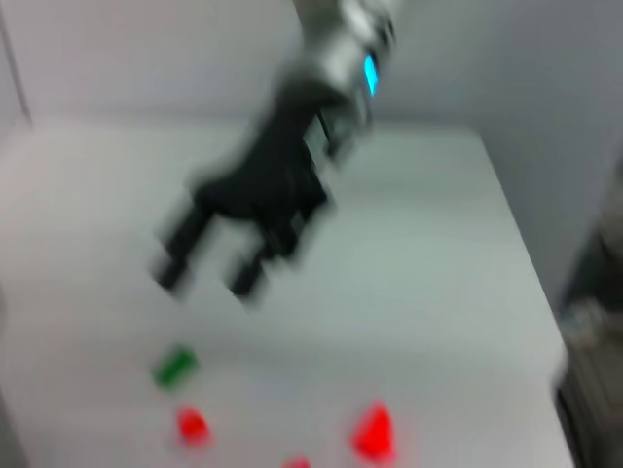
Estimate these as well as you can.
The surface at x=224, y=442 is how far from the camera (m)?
0.408 m.
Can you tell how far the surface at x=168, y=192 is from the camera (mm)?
677 mm.
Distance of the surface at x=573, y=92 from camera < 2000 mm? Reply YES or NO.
YES.
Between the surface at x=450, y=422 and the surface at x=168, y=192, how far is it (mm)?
406 mm.
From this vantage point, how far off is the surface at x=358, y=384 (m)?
0.447 m.
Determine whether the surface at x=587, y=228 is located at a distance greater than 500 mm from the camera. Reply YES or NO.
YES.
